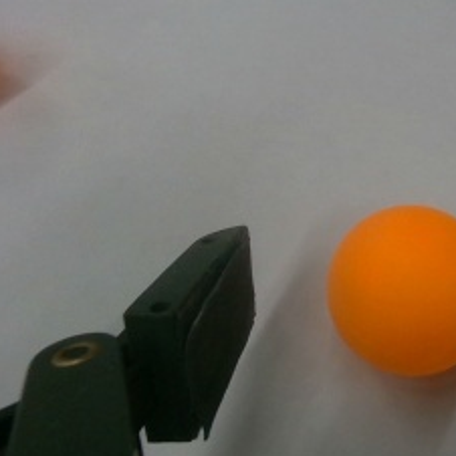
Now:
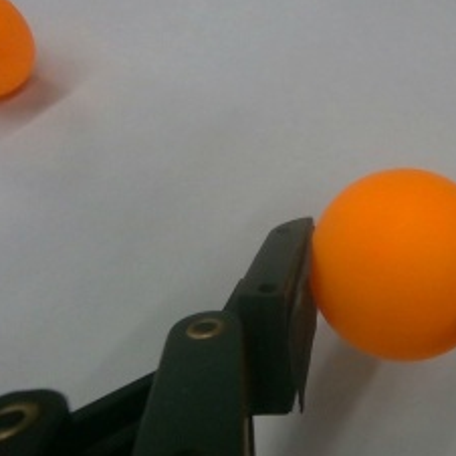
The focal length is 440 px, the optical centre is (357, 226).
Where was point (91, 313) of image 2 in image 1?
[45, 311]
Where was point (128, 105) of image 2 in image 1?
[90, 96]
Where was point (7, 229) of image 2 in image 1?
out of view
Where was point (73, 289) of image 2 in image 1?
[27, 287]
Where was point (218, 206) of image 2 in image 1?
[185, 194]
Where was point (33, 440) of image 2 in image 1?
on the gripper
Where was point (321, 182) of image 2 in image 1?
[295, 164]
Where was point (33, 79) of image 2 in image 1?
out of view
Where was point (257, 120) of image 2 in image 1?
[227, 103]
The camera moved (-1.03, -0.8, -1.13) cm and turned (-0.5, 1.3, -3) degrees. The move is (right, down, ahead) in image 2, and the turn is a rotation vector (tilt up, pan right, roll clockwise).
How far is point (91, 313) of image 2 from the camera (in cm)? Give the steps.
Match in image 1: (45, 311)
Lens distortion: small
Without the rotation = (45, 311) rotated by (0.5, -1.3, 3) degrees = (26, 291)
Parallax in x = 26 - 91 = -65 px
Pixels from centre = 26 - 357 = -331 px
Depth = (focal length · move right - pixels from centre · move ahead) / parallax = (440 · (-1.03) - (-331) · (-1.13)) / (-65) = (-453.2 - 374.03) / (-65) = -827.23 / (-65) = 12.7 cm
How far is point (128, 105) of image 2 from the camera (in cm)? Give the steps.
Match in image 1: (90, 96)
Lens distortion: small
Without the rotation = (90, 96) rotated by (0.5, -1.3, 3) degrees = (83, 76)
Parallax in x = 83 - 128 = -45 px
Pixels from centre = 83 - 357 = -274 px
Depth = (focal length · move right - pixels from centre · move ahead) / parallax = (440 · (-1.03) - (-274) · (-1.13)) / (-45) = (-453.2 - 309.62) / (-45) = -762.82 / (-45) = 17.0 cm
